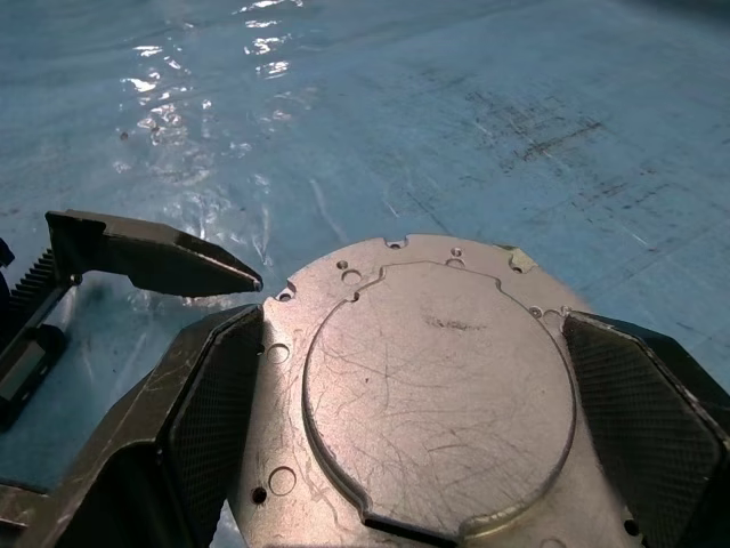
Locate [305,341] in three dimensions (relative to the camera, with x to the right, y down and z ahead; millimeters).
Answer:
(-12, 14, 99)

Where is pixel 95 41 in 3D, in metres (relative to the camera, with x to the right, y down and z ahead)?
(-0.235, -0.212, 0.394)

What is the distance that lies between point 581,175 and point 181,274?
0.190m

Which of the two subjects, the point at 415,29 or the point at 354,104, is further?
the point at 415,29

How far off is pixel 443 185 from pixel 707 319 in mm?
121

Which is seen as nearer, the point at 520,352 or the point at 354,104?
the point at 520,352

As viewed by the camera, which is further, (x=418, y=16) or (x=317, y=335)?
(x=418, y=16)

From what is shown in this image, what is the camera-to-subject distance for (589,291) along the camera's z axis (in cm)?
17.0

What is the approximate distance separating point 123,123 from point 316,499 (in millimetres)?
292

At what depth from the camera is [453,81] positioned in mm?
300

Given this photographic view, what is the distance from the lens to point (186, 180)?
23.9 cm

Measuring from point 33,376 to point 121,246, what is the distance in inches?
2.14

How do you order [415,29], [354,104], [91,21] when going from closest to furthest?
[354,104] → [415,29] → [91,21]

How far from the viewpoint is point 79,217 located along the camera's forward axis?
15.0 cm

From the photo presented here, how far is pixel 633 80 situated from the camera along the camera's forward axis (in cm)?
28.6

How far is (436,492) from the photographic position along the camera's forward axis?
0.240 feet

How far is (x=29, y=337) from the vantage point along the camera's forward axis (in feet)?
0.494

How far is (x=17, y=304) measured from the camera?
0.151 m

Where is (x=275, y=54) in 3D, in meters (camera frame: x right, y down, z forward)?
(-0.066, -0.176, 0.349)

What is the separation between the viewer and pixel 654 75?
289 mm

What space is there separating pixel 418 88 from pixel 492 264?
8.62 inches

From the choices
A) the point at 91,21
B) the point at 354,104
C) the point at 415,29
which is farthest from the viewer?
the point at 91,21

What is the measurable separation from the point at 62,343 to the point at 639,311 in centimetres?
21.2
